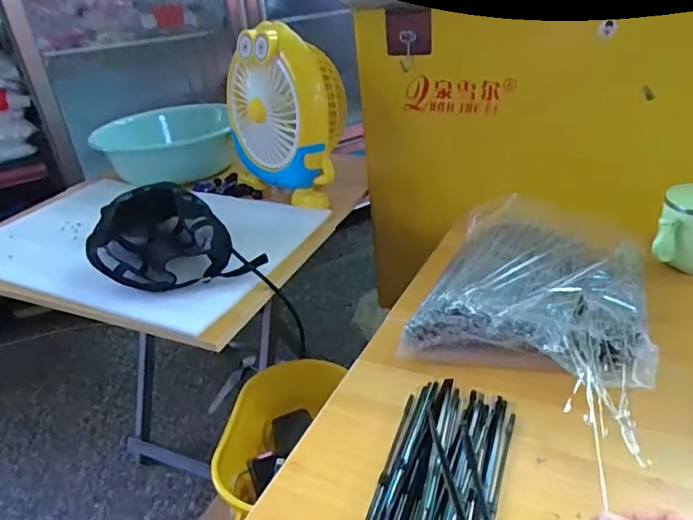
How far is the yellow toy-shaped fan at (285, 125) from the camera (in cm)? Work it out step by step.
Edge pixels: (290, 28), (291, 203)
True size ≈ 28.8 cm
Size in pixels = sqrt((291 - 290)^2 + (203 - 28)^2) = 175 px
Focal length ≈ 530 px
Distance = focal length * true size / size in pixels = 530 * 28.8 / 175 = 87.2 cm
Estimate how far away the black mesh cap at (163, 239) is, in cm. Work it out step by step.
Edge pixels: (86, 242), (267, 261)
True size ≈ 24.7 cm
Size in pixels = sqrt((267 - 86)^2 + (261 - 242)^2) = 182 px
Distance = focal length * true size / size in pixels = 530 * 24.7 / 182 = 71.9 cm
